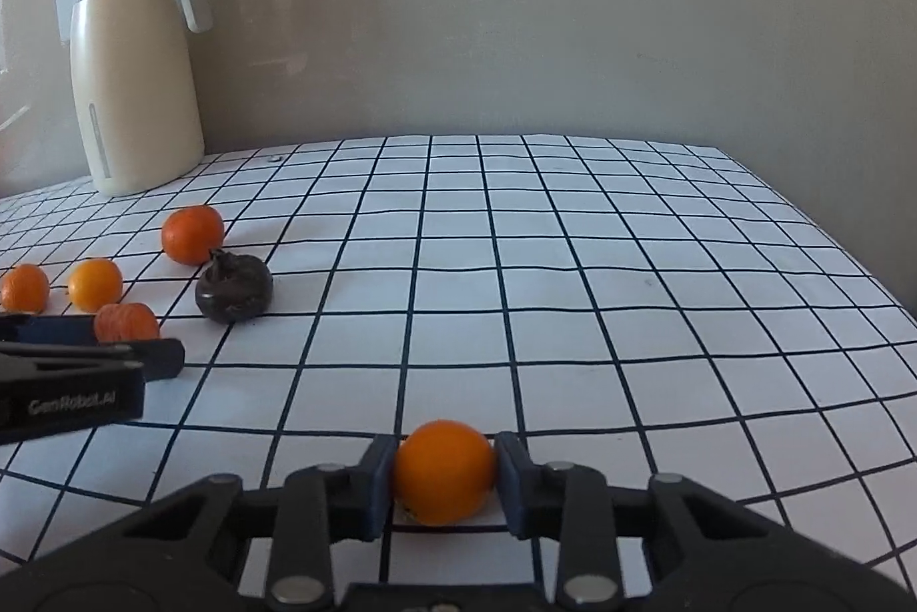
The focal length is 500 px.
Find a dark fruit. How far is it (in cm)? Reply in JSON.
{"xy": [233, 290], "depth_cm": 23.6}
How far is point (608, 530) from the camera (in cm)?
7.2
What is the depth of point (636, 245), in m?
0.308
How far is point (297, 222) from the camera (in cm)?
34.4
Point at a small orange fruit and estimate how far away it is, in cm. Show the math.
Position in the image: (445, 465)
Opposite edges: (404, 504), (485, 438)
Size in pixels = √((485 - 404)² + (504 - 438)²) = 104 px
Real size ≈ 2.9 cm
Distance = focal length × real size / size in pixels = 500 × 2.9 / 104 = 13.9 cm
